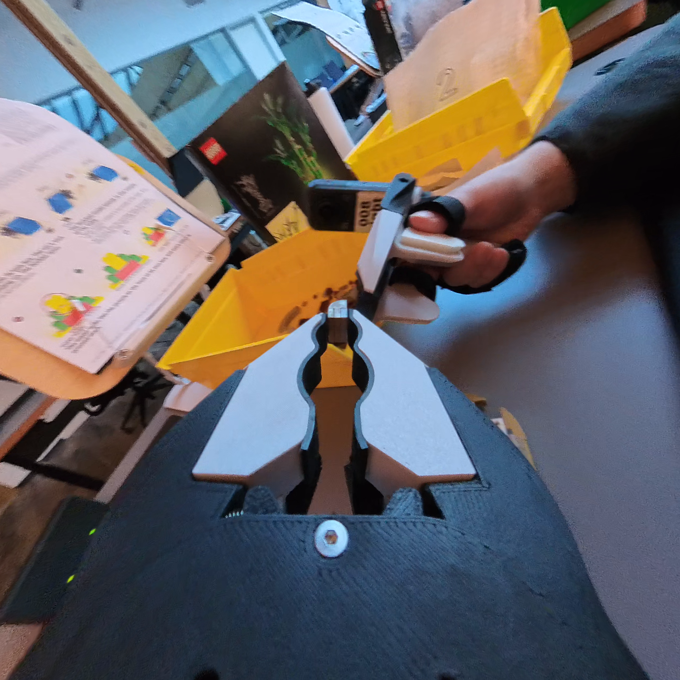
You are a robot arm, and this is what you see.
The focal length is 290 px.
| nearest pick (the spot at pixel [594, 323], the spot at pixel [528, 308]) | spot at pixel [594, 323] |
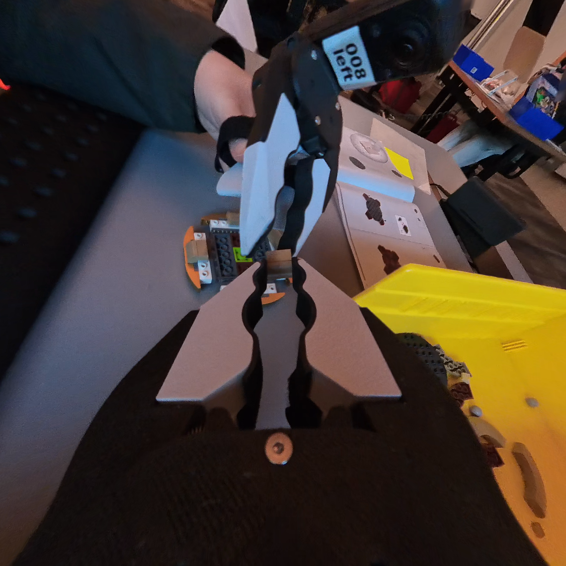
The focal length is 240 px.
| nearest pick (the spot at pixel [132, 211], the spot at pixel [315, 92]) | spot at pixel [315, 92] |
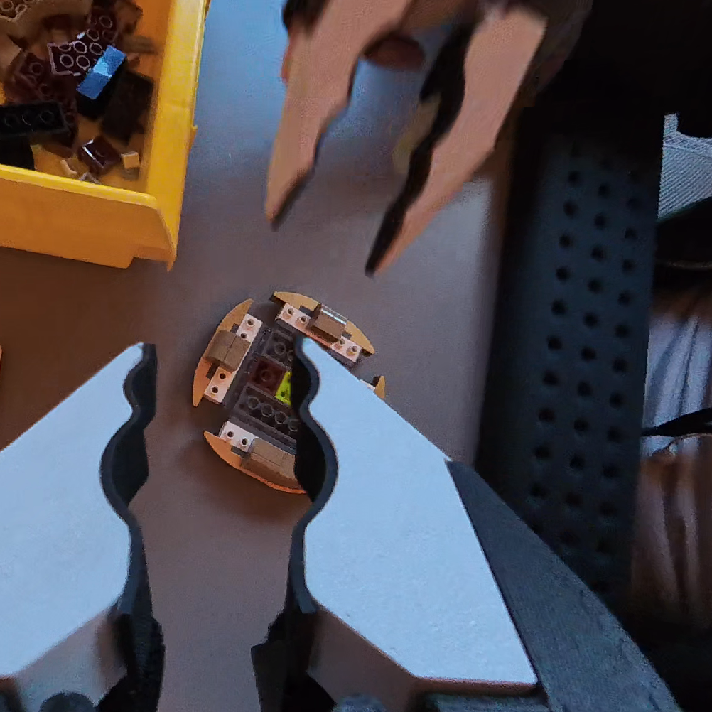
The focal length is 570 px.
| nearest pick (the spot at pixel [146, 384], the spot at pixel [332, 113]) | spot at pixel [146, 384] |
